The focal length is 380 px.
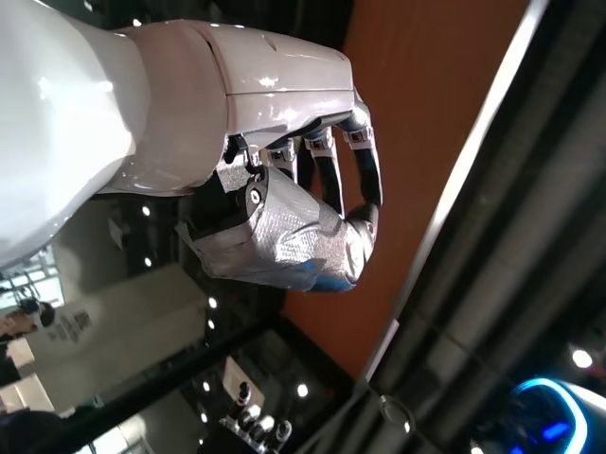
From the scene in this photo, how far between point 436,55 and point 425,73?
0.087 feet

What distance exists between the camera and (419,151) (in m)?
0.569

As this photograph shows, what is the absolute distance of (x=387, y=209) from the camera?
64.3 centimetres

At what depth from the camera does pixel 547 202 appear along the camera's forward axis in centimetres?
265.9

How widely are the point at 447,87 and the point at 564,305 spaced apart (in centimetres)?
287.2

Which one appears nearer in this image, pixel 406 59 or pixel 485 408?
pixel 406 59

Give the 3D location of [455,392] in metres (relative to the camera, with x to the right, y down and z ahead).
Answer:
(1.398, 1.593, 3.613)

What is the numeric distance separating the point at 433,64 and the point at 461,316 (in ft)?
10.727

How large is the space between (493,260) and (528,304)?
1.363 feet

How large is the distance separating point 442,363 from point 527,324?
988 millimetres

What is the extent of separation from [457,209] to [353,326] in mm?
2674

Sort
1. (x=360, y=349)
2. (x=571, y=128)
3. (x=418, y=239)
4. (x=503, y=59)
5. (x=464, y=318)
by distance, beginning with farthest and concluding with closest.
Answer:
(x=464, y=318) → (x=571, y=128) → (x=360, y=349) → (x=418, y=239) → (x=503, y=59)

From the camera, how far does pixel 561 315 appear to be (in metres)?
2.756

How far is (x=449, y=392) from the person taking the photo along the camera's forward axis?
366.8 centimetres

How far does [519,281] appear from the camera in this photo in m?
2.938

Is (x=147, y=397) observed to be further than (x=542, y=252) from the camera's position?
No

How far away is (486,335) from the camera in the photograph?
3250mm

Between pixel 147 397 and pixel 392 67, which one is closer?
pixel 392 67

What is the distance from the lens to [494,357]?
3.248 metres

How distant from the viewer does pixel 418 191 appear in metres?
0.587

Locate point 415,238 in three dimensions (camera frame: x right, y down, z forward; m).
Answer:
(0.169, 0.018, 0.614)

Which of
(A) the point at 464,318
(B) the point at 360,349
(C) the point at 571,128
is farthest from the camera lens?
(A) the point at 464,318

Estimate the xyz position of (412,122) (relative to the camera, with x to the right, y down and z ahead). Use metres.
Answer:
(0.152, -0.160, 0.567)
